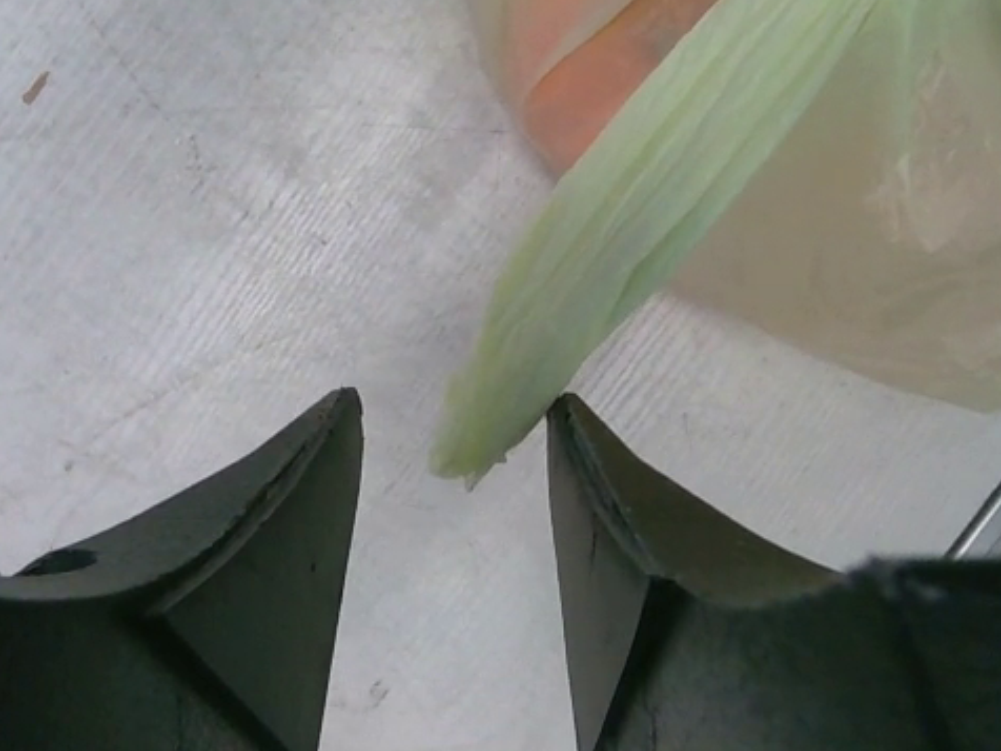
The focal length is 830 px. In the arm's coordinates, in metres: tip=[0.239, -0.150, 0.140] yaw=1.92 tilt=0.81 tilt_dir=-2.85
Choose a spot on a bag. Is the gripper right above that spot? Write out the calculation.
Bag: at (953, 240)
Where the gripper would land: (455, 334)
Gap right in the picture ≈ 0.141 m
Gap up in the picture ≈ 0.032 m
Picture right, in the arm's axes = (cos(yaw), sin(yaw)) = (cos(1.92), sin(1.92)) = (-0.342, 0.940)
Picture up, in the arm's axes = (-sin(yaw), cos(yaw)) = (-0.940, -0.342)
Move = gap right × picture right + gap up × picture up = 0.141 × (-0.342, 0.940) + 0.032 × (-0.940, -0.342) = (-0.078, 0.122) m
Goal = tip + move = (0.239, -0.150) + (-0.078, 0.122) = (0.161, -0.028) m
Length of the move = √((-0.078)² + 0.122²) = 0.145 m
Lined up (within 0.02 m)? 0.145 ≥ 0.02, so no
